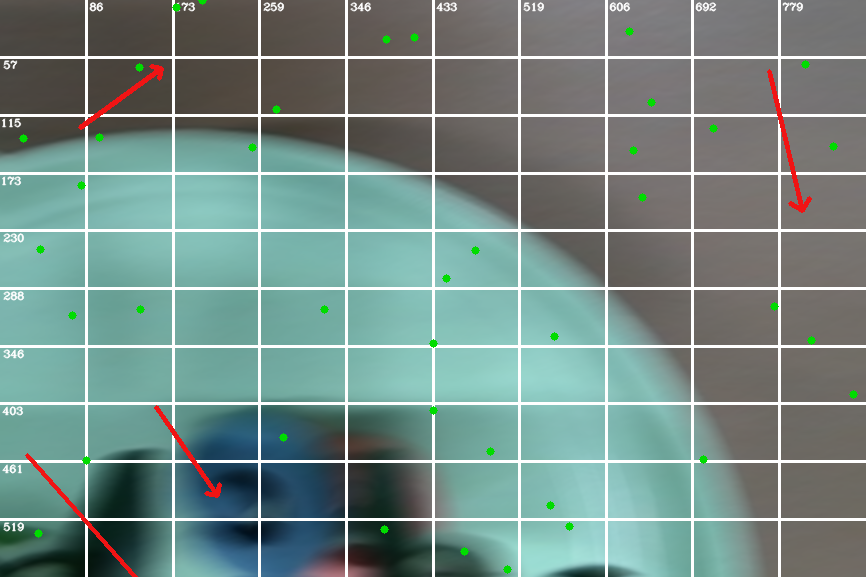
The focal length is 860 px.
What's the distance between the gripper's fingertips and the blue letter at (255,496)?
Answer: 11 mm.
